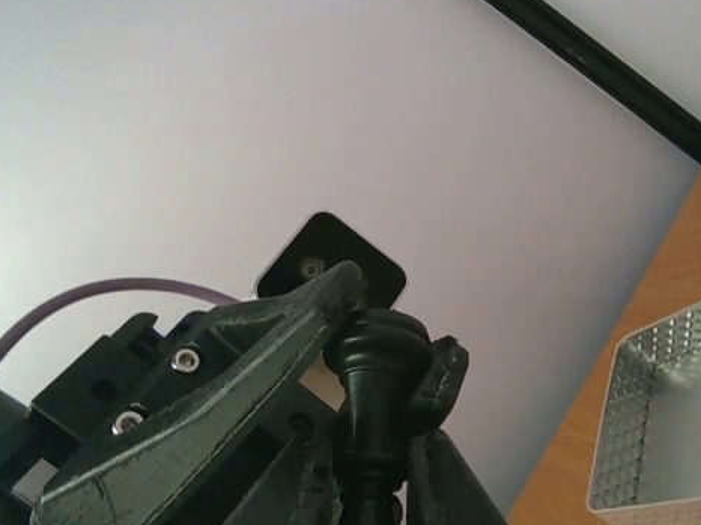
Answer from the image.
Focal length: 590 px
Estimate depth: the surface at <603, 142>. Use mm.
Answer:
728 mm
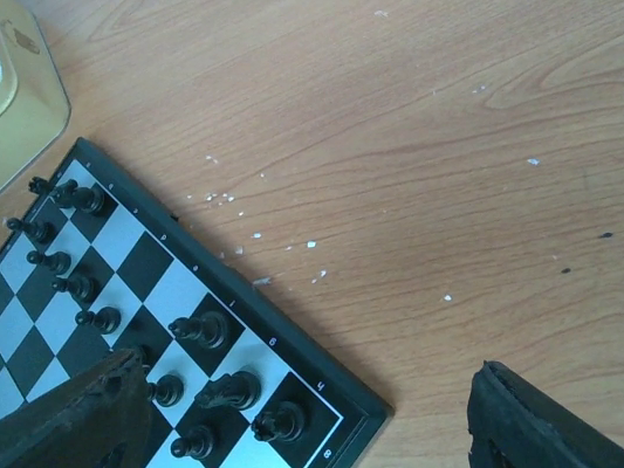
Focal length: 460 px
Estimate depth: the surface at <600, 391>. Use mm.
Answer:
182 mm
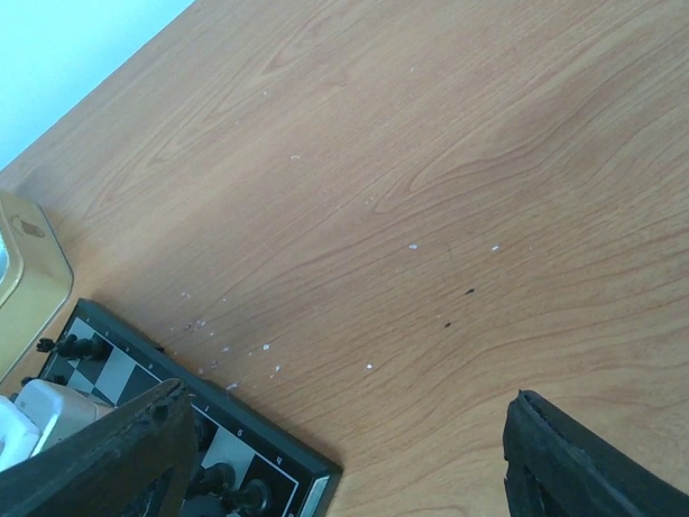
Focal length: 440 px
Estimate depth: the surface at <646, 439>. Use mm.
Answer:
184 mm
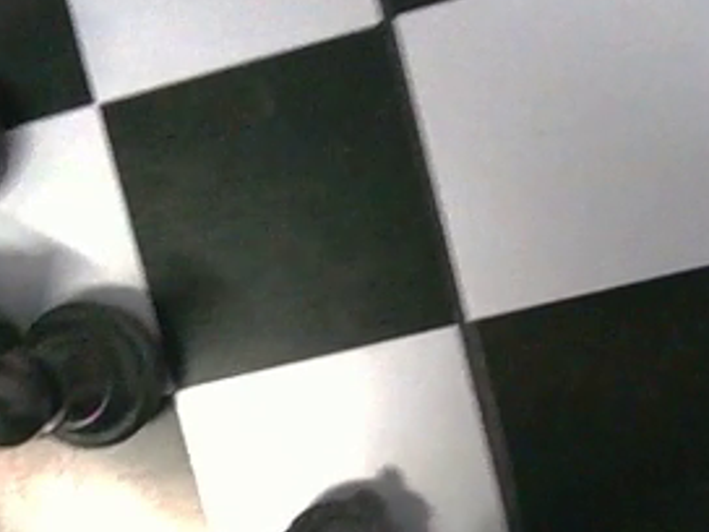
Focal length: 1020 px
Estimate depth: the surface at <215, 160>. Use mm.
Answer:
109 mm
